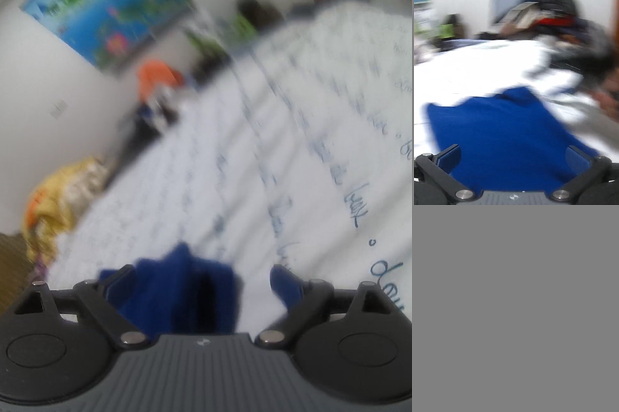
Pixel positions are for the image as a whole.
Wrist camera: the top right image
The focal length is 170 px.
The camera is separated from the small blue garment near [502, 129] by 27.5 centimetres.
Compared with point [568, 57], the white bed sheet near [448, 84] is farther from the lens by 21.1 centimetres.
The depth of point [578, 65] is 26.4 centimetres.
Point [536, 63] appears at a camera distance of 63.0 centimetres.
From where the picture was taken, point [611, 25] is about 170.7 centimetres away.
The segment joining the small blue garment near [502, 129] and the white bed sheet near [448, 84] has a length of 28.2 centimetres.
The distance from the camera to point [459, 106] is 35.0 centimetres.
